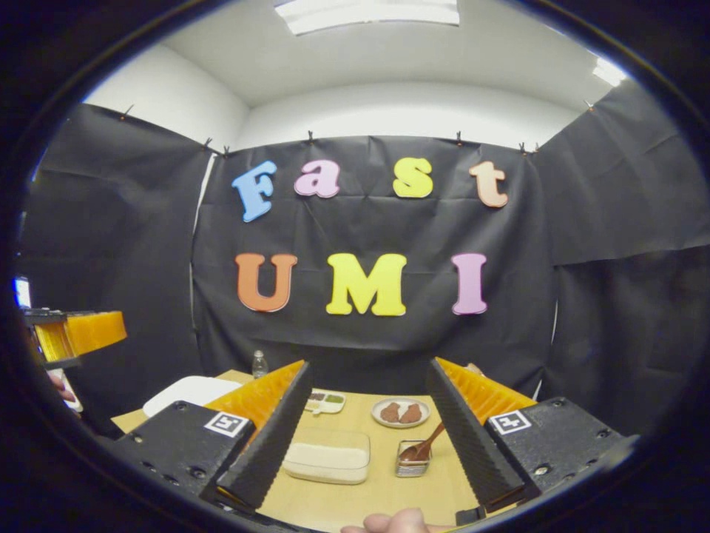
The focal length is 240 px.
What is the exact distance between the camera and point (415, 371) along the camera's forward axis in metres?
0.987

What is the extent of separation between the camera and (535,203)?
40.64 inches

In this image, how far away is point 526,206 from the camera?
1.035 meters

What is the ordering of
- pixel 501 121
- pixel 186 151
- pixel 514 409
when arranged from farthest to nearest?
1. pixel 501 121
2. pixel 186 151
3. pixel 514 409

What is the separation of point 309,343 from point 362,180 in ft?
3.118

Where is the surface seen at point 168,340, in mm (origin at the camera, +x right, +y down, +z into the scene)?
(-920, 399, 844)

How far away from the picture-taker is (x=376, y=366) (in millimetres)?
1010

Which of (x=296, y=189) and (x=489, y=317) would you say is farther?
(x=296, y=189)

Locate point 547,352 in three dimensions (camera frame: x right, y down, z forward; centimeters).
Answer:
(101.3, 51.3, 86.6)

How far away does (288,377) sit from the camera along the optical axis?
0.119 m

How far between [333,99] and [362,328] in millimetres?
1905

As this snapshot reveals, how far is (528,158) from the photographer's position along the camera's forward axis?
1.081 m

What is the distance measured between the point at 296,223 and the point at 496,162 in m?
1.217

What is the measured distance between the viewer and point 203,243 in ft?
3.539

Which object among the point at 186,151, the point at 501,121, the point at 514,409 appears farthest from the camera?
the point at 501,121

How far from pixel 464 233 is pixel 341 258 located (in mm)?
619

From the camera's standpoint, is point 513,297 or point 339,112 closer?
point 513,297

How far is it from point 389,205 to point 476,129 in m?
1.005

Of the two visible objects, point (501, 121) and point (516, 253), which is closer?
point (516, 253)

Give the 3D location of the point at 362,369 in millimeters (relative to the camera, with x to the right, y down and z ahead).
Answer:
(29, 542, 1013)

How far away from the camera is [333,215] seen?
1136mm

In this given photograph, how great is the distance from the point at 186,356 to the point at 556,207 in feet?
7.160

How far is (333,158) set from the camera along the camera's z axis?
1177 millimetres
